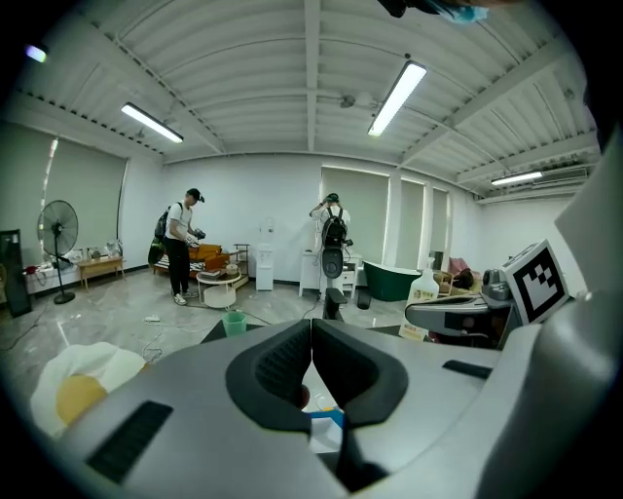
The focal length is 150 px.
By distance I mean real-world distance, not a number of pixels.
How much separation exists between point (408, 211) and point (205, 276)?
4.32 meters

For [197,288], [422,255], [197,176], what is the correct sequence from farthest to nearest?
[422,255] > [197,176] > [197,288]

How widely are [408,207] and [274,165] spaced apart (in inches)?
129.67

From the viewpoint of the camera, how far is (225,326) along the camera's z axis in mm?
373

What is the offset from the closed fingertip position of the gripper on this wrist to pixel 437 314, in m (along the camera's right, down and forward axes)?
(0.148, 0.029, 0.028)

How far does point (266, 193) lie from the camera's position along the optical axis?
2937mm

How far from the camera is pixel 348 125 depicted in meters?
2.05

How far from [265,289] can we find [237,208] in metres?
1.82

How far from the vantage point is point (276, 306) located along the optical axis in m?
2.13

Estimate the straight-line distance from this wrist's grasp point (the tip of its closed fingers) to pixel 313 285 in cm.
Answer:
255.0

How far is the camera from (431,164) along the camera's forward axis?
268.4 centimetres

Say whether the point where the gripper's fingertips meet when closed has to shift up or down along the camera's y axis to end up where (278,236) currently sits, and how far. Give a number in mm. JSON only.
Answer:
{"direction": "up", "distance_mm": 274}

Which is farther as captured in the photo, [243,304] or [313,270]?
[313,270]

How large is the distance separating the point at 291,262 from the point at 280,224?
2.694 ft

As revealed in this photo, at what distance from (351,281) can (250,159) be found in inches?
130.84

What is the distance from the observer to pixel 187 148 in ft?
8.20

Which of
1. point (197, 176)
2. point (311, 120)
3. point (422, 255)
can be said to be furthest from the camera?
point (422, 255)

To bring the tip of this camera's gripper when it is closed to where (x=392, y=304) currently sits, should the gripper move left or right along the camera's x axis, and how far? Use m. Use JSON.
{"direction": "right", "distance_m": 1.542}

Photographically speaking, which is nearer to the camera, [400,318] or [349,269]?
[400,318]

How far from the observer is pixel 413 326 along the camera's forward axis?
44.7cm

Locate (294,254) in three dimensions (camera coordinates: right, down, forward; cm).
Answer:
(-32.9, 16.4, 304.3)

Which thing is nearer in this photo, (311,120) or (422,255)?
(311,120)

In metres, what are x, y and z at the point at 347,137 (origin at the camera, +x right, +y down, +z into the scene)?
(0.709, -2.108, 2.430)

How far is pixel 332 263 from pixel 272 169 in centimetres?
235.0

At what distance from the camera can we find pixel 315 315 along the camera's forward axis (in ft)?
6.53

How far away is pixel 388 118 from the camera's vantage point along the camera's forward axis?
1.36 m

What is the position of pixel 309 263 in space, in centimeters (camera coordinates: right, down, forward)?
(-2.1, 28.9, 253.5)
